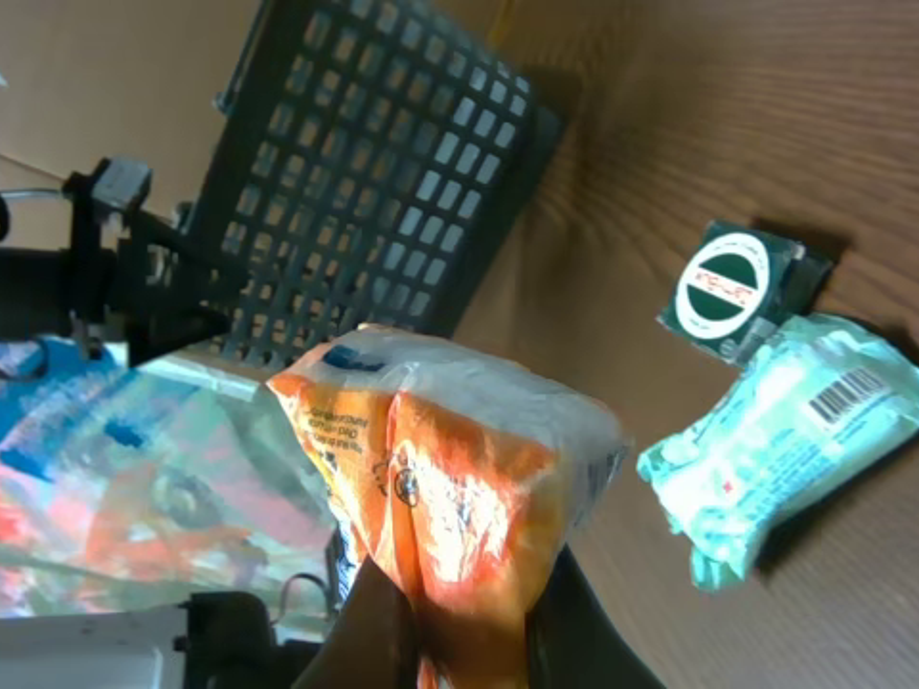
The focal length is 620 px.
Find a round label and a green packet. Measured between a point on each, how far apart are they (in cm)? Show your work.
Round label: at (724, 280), depth ≈ 30.7 cm
Green packet: at (829, 400), depth ≈ 23.6 cm
Difference in the image plane ≈ 5.4 cm
Depth difference = 30.7 - 23.6 = 7.1 cm
Straight-line distance = √(difference in the image plane² + depth difference²) = √(5.4² + 7.1²) = 8.9 cm
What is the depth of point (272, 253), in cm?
54.1
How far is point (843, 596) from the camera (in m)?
0.235
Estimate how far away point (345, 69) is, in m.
0.488
